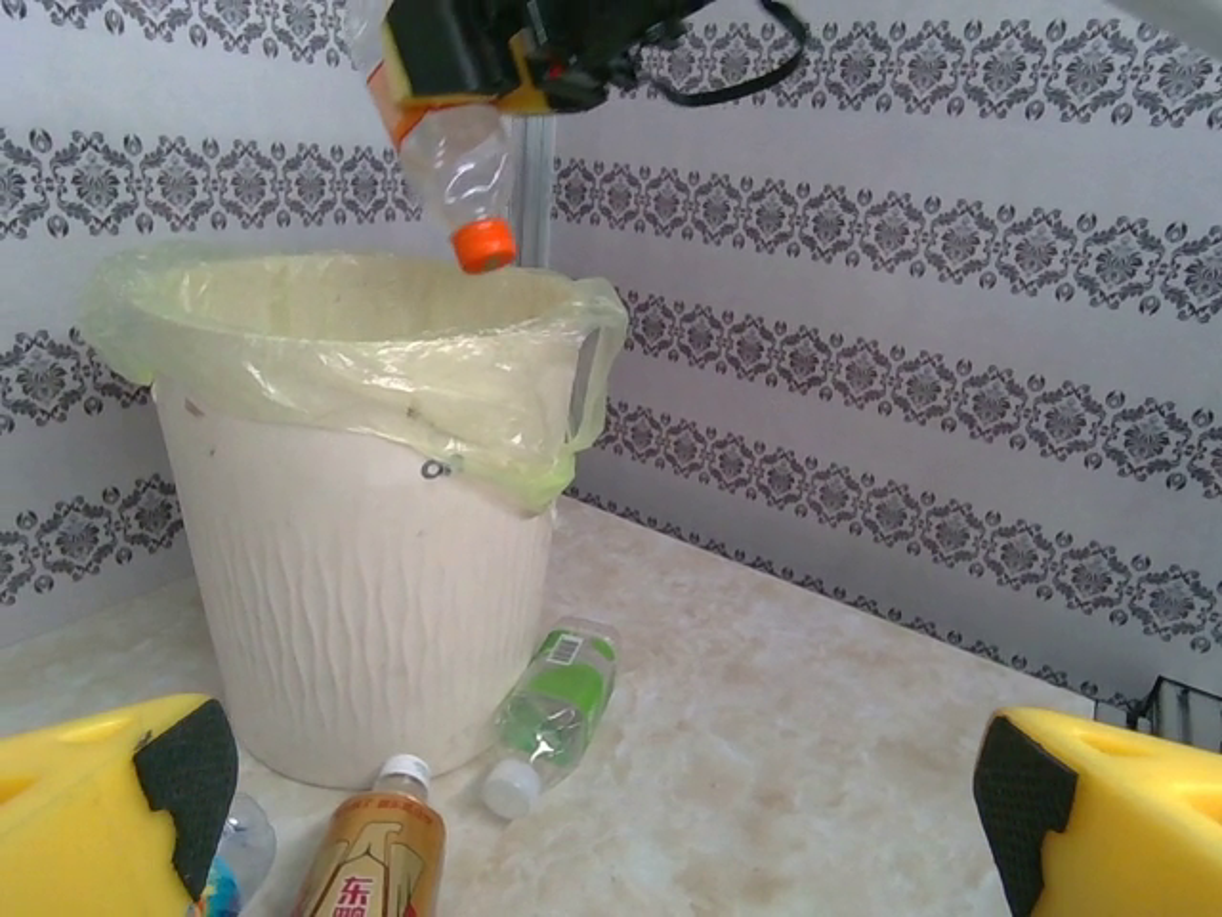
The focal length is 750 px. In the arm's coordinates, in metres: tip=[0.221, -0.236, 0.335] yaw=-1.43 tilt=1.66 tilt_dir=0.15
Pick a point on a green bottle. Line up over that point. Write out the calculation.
Green bottle: pixel (548, 715)
Where the gripper would land: below the picture
Error right in the picture ≈ -0.012 m
Error up in the picture ≈ 0.312 m
Picture right, in the arm's axes = (cos(yaw), sin(yaw)) = (cos(-1.43), sin(-1.43)) = (0.140, -0.990)
Picture up, in the arm's axes = (-sin(yaw), cos(yaw)) = (0.990, 0.140)
Move = error right * picture right + error up * picture up = -0.012 * (0.140, -0.990) + 0.312 * (0.990, 0.140) = (0.307, 0.056) m
Target = tip + move = (0.221, -0.236) + (0.307, 0.056) = (0.528, -0.180) m
Length of the move = sqrt(0.307^2 + 0.056^2) = 0.312 m
Lined up to begin with (within 0.02 m)? 0.312 >= 0.02, so no
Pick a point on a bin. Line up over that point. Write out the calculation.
Bin: pixel (379, 419)
Where the gripper would land: below the picture
Error right in the picture ≈ -0.104 m
Error up in the picture ≈ 0.268 m
Picture right, in the arm's axes = (cos(yaw), sin(yaw)) = (cos(-1.43), sin(-1.43)) = (0.140, -0.990)
Picture up, in the arm's axes = (-sin(yaw), cos(yaw)) = (0.990, 0.140)
Move = error right * picture right + error up * picture up = -0.104 * (0.140, -0.990) + 0.268 * (0.990, 0.140) = (0.251, 0.140) m
Target = tip + move = (0.221, -0.236) + (0.251, 0.140) = (0.472, -0.096) m
Length of the move = sqrt(0.251^2 + 0.140^2) = 0.287 m
Lined up to begin with (within 0.02 m)? 0.287 >= 0.02, so no
